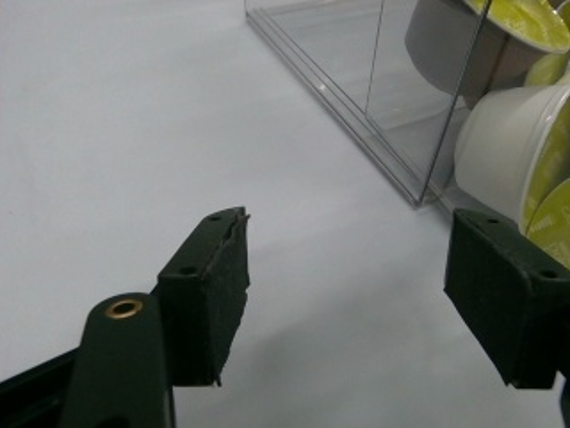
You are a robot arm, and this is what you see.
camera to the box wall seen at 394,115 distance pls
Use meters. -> About 0.157 m.
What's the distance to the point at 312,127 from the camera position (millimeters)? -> About 192 mm.
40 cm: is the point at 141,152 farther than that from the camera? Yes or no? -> No.
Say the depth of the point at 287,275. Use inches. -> About 5.5 in.
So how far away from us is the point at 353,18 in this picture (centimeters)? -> About 26.5 cm.
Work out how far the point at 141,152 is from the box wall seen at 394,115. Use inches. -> About 4.5 in.
